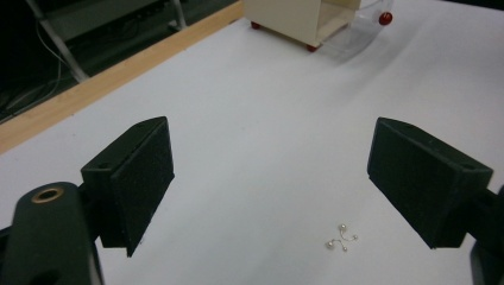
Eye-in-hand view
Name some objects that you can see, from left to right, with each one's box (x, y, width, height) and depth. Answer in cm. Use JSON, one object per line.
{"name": "beige box", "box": [242, 0, 118, 50], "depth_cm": 36.7}
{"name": "clear plastic container", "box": [319, 0, 74, 55], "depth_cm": 44.9}

